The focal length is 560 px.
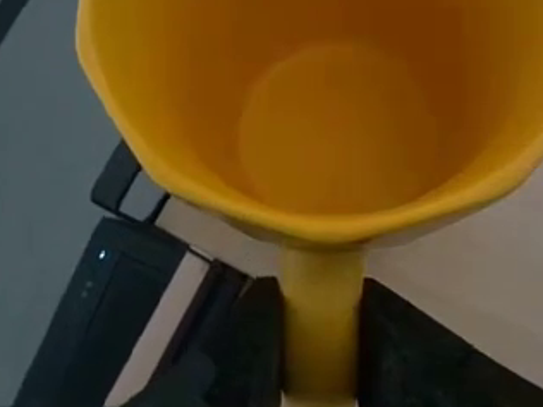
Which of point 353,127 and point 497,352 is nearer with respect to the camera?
point 353,127

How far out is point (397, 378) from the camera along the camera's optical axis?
0.076 meters

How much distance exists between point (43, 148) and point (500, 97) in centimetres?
133.1

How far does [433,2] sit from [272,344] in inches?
3.33

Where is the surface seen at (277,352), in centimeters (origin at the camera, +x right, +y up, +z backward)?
(0.1, -2.0, -7.4)

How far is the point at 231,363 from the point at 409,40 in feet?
0.301

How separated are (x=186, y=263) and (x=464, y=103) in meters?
0.228

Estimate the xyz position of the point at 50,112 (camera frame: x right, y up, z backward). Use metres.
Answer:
(-0.524, 0.216, -1.323)

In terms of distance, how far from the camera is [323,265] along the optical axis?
0.304 feet

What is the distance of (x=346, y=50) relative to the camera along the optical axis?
0.137 metres

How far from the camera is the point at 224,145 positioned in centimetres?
12.9

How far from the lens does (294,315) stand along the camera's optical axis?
0.094m

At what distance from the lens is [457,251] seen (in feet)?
0.581

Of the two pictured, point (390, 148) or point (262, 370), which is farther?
point (390, 148)

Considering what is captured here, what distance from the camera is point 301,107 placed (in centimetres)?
13.5

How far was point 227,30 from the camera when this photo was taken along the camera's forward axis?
4.95 inches

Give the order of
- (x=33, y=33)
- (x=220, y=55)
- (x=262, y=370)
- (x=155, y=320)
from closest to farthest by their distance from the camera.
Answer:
1. (x=262, y=370)
2. (x=220, y=55)
3. (x=155, y=320)
4. (x=33, y=33)

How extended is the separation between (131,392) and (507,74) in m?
0.269

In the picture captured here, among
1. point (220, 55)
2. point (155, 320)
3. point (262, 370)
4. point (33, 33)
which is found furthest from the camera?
point (33, 33)

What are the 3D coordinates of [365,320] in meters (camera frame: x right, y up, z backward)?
(0.015, -0.019, -0.090)

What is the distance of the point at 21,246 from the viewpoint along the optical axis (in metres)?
1.253

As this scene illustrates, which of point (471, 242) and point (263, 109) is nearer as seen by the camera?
point (263, 109)

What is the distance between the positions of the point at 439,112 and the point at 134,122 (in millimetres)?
74
